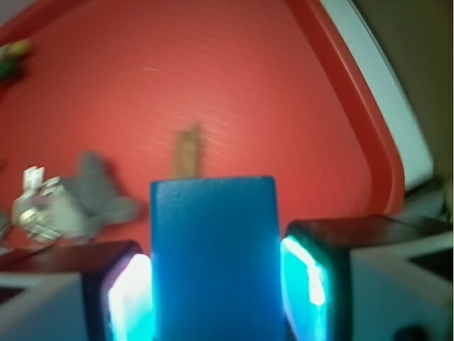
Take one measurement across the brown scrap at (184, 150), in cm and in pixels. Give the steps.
Physical size ≈ 2.4 cm
Endpoints: (173, 150), (203, 152)
Size in the image = √((203 - 173)² + (152 - 150)²) = 30 px
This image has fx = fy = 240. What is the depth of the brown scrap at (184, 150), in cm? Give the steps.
Distance from the camera = focal length × physical size / size in the image = 240 × 2.4 / 30 = 19.2 cm
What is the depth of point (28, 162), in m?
0.188
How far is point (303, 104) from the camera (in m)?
0.183
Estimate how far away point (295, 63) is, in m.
0.184
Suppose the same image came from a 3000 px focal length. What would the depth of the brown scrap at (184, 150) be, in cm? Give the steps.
Distance from the camera = focal length × physical size / size in the image = 3000 × 2.4 / 30 = 240.0 cm
